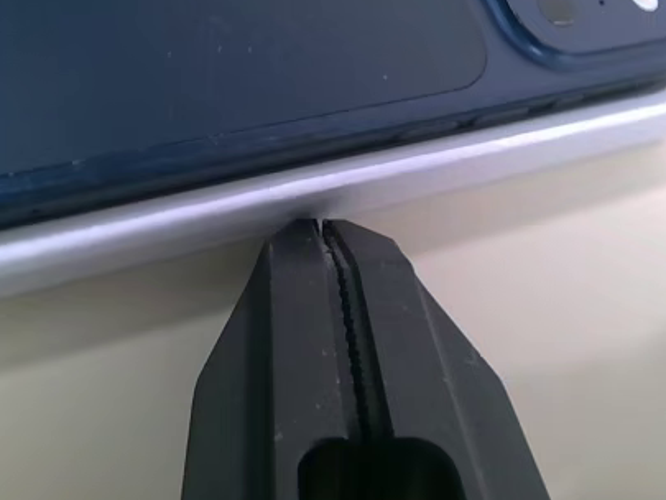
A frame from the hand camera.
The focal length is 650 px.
* **the surface at (x=306, y=206) z-depth:** 9 cm.
* **the surface at (x=212, y=426) depth from viewpoint:** 6 cm.
* **camera depth of the surface at (x=387, y=150):** 10 cm.
* **spatial distance the surface at (x=227, y=117) to the surface at (x=551, y=349):** 7 cm.
* **dist the surface at (x=176, y=191) to the surface at (x=387, y=150):** 3 cm.
* **range to the surface at (x=227, y=117):** 8 cm.
* **nearer to lens (the surface at (x=551, y=349) / the surface at (x=176, y=191)):** The surface at (x=176, y=191).
* **the surface at (x=663, y=71) distance to camera:** 12 cm.
